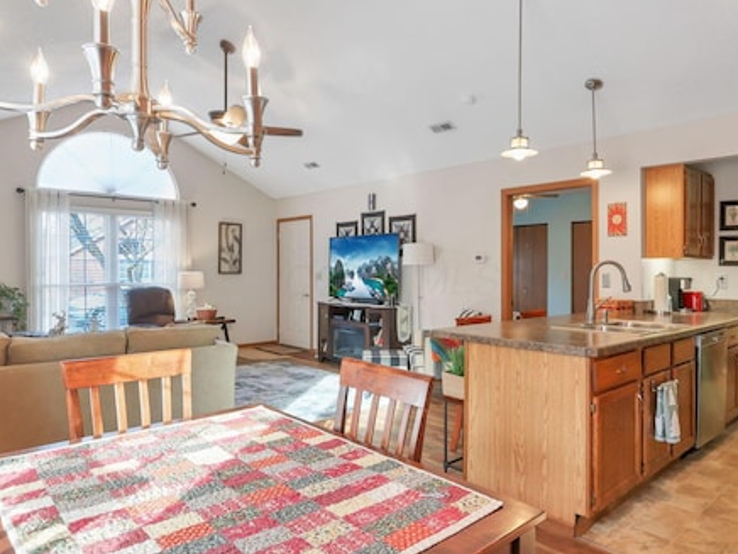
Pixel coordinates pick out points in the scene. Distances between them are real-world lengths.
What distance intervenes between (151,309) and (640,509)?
6.07 metres

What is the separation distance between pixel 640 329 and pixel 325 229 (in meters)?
5.28

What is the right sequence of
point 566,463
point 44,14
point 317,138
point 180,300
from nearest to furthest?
point 566,463
point 44,14
point 317,138
point 180,300

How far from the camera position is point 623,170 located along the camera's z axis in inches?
180

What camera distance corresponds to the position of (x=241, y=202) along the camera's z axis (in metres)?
8.46

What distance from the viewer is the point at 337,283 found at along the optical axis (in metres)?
7.30

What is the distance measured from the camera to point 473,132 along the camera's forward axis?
5.23m

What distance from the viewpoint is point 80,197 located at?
6995 millimetres

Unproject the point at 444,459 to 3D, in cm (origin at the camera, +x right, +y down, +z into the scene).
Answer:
(48, 117, 338)

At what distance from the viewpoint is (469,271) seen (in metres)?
5.88

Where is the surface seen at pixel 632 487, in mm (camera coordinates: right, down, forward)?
(1392, 1108, 2750)

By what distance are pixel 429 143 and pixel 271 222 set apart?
12.8 ft

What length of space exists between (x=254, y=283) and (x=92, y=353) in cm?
518

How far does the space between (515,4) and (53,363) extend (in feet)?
12.3

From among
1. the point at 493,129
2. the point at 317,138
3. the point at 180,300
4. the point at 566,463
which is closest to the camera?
the point at 566,463

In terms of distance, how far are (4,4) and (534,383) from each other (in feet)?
11.7

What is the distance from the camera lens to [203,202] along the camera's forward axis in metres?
8.07

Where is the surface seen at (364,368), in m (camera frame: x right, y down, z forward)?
(-0.01, 0.31, 1.83)

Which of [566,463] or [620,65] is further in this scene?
[620,65]

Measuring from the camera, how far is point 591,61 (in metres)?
3.83

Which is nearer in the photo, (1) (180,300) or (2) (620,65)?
(2) (620,65)

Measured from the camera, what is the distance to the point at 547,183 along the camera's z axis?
5098 millimetres

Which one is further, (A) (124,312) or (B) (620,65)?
(A) (124,312)
